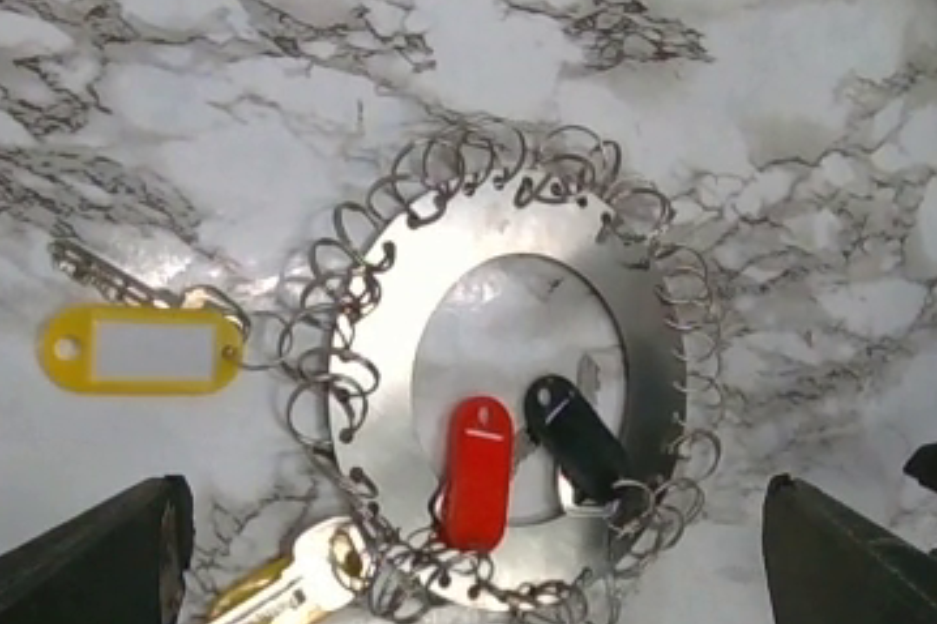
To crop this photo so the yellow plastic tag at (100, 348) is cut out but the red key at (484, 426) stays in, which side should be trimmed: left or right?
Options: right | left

left

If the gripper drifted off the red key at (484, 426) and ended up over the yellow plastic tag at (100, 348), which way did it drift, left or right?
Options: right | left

left

